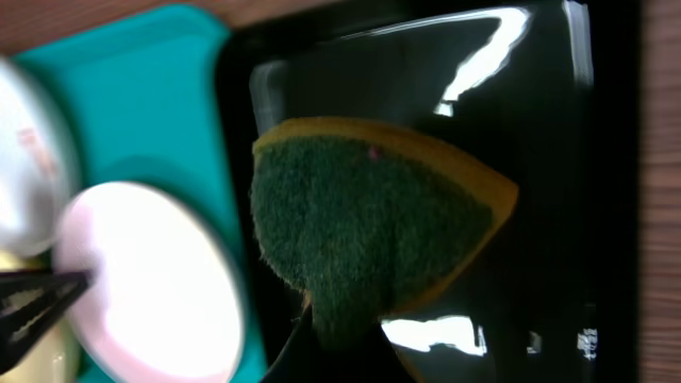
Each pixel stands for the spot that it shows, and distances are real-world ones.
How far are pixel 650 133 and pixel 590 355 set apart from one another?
0.114 meters

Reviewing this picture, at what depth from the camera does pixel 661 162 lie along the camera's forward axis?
0.153 meters

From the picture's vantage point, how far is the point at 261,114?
210 mm

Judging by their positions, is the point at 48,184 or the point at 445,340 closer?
the point at 445,340

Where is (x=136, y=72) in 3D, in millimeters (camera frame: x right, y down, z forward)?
(-141, -83, 241)

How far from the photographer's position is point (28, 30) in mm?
271

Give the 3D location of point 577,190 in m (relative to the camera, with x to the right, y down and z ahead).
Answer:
(0.115, 0.000, 0.164)

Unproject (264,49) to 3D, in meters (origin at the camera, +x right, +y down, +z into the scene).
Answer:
(-0.040, -0.078, 0.189)

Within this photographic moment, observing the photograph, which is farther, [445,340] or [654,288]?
[445,340]

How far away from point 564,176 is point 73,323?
0.406 meters

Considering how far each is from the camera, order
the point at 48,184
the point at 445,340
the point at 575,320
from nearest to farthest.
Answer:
the point at 575,320 → the point at 445,340 → the point at 48,184

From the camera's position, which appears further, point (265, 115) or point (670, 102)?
point (265, 115)

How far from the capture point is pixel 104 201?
0.875 ft

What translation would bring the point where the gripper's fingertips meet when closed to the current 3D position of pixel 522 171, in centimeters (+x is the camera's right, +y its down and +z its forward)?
(9.2, -4.4, 7.5)

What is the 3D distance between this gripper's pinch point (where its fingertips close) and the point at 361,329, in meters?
0.025

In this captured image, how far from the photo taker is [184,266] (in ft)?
0.856

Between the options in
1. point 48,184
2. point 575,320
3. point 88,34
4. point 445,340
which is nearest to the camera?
point 575,320

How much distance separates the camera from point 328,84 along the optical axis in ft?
0.638

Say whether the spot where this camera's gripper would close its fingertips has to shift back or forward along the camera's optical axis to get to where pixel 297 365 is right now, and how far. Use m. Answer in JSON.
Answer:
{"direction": "back", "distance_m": 0.035}

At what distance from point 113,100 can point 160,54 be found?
0.058m

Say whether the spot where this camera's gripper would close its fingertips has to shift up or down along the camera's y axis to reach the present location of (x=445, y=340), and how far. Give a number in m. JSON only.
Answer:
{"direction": "down", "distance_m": 0.054}

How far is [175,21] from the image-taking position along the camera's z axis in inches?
8.34

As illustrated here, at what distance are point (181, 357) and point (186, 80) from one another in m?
0.220

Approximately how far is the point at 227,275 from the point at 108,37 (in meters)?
0.181

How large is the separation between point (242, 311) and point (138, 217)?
10.9cm

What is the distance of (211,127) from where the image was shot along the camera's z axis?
229 mm

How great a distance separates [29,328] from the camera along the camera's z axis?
258mm
